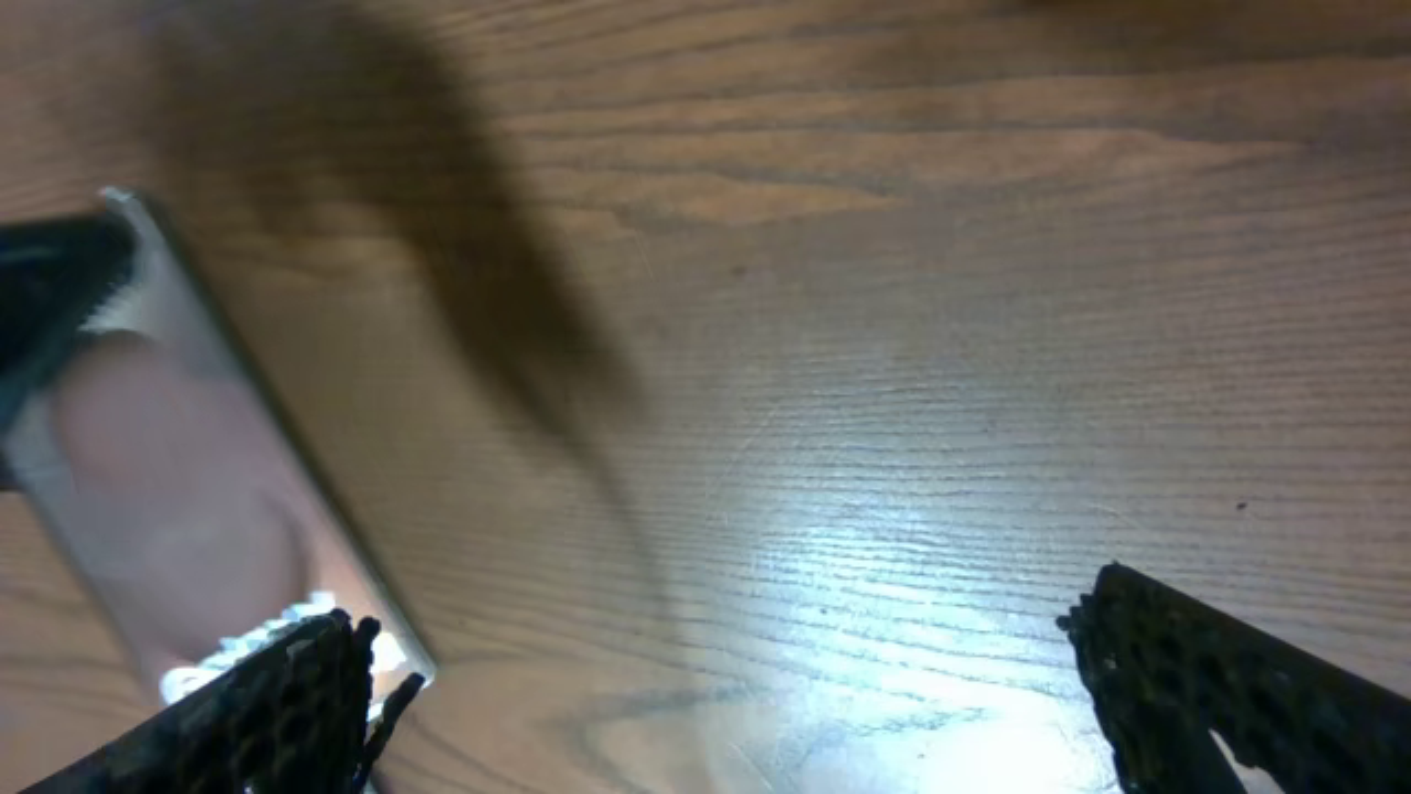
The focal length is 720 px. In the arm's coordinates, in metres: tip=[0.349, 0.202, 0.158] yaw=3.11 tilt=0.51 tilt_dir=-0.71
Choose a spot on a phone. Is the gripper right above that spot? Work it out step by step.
Phone: at (100, 382)
Going straight down, the gripper lands at: (893, 443)
Offset right in the picture ≈ -0.204 m
Offset up in the picture ≈ 0.025 m
Picture right, in the arm's axes = (cos(yaw), sin(yaw)) = (cos(3.11), sin(3.11)) = (-1.000, 0.032)
Picture up, in the arm's axes = (-sin(yaw), cos(yaw)) = (-0.032, -1.000)
Move = offset right × picture right + offset up × picture up = -0.204 × (-1.000, 0.032) + 0.025 × (-0.032, -1.000) = (0.203, -0.032) m
Target = tip + move = (0.349, 0.202) + (0.203, -0.032) = (0.552, 0.170) m
Distance to move = √(0.203² + (-0.032)²) = 0.206 m
Lined up (within 0.02 m)? 0.206 ≥ 0.02, so no
